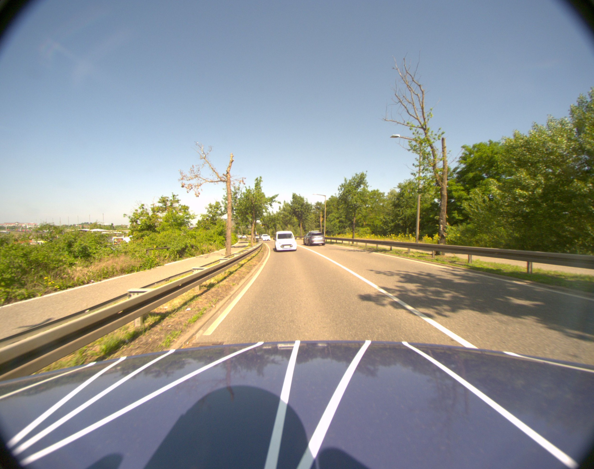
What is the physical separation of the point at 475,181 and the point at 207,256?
2853cm

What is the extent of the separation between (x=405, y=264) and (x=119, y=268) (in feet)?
38.1

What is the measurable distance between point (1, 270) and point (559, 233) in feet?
60.4

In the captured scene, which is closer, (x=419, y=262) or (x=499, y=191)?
(x=419, y=262)

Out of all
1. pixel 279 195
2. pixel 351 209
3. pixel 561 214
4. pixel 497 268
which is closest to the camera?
pixel 497 268

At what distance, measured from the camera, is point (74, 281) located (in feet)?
19.0

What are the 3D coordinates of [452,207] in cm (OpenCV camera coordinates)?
(1706, -327, 2302)

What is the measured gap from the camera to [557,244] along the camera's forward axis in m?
10.7

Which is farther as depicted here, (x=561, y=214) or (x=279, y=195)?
(x=279, y=195)

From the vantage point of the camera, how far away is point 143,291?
231 inches

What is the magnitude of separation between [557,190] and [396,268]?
9101 millimetres

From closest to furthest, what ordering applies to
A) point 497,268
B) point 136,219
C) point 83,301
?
point 83,301 → point 497,268 → point 136,219

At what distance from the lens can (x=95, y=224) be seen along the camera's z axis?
8.83 metres

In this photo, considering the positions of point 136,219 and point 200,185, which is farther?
point 136,219

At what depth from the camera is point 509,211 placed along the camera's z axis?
450 inches

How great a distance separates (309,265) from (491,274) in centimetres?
698

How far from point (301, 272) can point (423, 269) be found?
503 centimetres

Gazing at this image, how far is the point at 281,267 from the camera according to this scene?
10.3m

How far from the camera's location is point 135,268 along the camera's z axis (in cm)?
783

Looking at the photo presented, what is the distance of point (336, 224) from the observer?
169 feet

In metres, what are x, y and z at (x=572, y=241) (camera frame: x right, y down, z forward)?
(11.80, 0.19, 8.97)

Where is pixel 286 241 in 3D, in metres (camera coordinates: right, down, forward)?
(-1.01, 0.38, 17.81)

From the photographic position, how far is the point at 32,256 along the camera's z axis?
549cm
